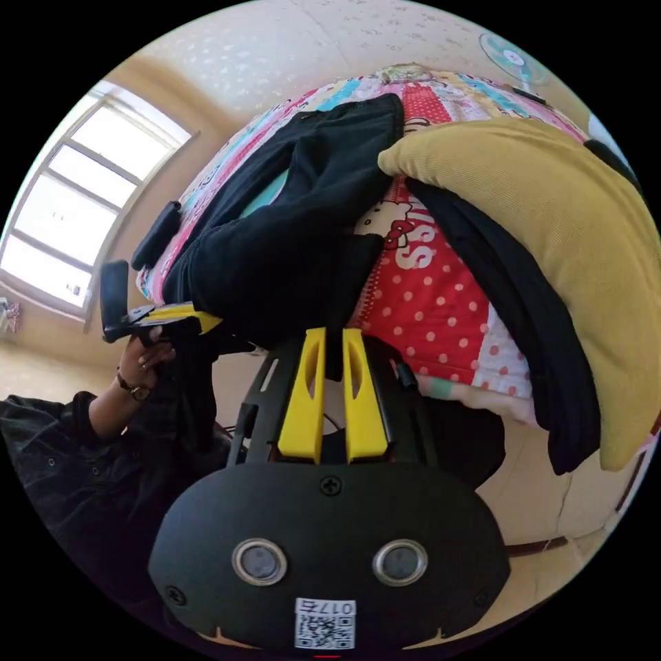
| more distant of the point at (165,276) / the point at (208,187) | The point at (208,187) |
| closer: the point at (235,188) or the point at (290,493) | The point at (290,493) |
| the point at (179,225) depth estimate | 60 centimetres |
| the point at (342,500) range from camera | 4 centimetres |
